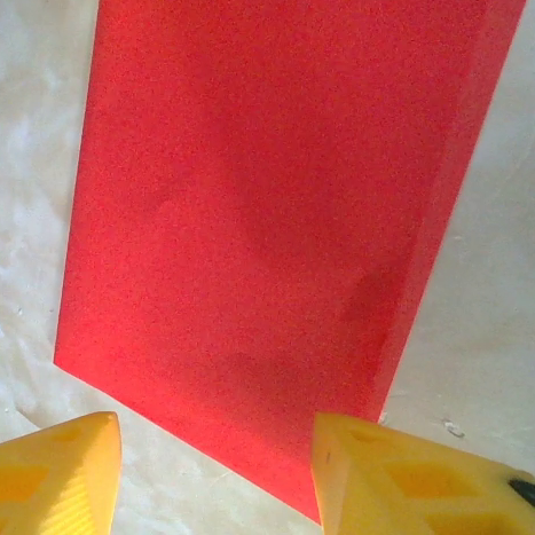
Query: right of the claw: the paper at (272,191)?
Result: Yep.
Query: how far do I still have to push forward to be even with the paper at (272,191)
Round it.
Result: Roughly 3 centimetres.
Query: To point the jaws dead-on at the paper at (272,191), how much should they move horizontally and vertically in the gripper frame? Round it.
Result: Right by 1 centimetre, up by 4 centimetres.
